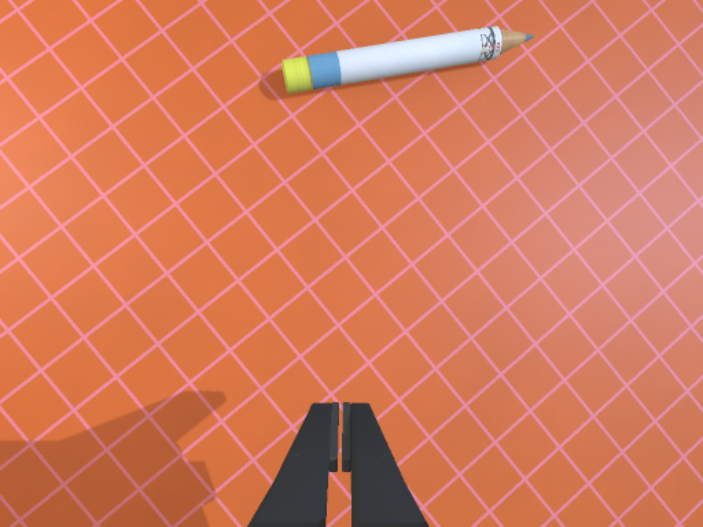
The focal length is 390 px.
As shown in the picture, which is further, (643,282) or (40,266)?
(643,282)

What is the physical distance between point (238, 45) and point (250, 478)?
0.658ft

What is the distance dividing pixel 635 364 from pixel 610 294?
36mm

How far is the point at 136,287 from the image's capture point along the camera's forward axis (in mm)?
178

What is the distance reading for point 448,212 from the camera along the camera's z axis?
7.49 inches

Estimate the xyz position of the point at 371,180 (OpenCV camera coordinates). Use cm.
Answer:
(1.0, -4.0, 18.8)

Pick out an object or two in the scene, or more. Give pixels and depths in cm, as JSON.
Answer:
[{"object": "marker", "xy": [398, 58], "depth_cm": 17.8}]

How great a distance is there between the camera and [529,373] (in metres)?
0.190

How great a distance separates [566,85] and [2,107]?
267mm

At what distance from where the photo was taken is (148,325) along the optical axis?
17.7 cm

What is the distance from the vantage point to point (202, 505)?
176 millimetres

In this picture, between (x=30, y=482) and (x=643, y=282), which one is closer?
(x=30, y=482)

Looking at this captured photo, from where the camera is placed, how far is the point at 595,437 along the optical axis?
0.191m

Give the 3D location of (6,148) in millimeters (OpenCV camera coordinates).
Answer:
(-155, -51, 176)

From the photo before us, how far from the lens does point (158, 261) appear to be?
17.9 cm

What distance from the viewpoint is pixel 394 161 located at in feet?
0.621

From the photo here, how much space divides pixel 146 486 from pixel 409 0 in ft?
0.848
